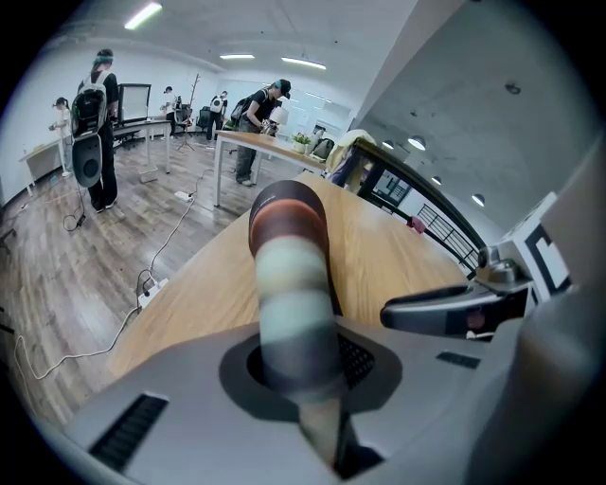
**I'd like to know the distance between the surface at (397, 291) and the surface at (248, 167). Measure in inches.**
90.9

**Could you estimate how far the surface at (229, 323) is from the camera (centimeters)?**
10.7

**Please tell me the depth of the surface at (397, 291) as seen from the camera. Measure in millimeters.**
227

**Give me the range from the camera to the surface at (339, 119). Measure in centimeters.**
360.5

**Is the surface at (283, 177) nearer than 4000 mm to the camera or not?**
Yes.

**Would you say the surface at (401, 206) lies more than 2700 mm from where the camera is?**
Yes.

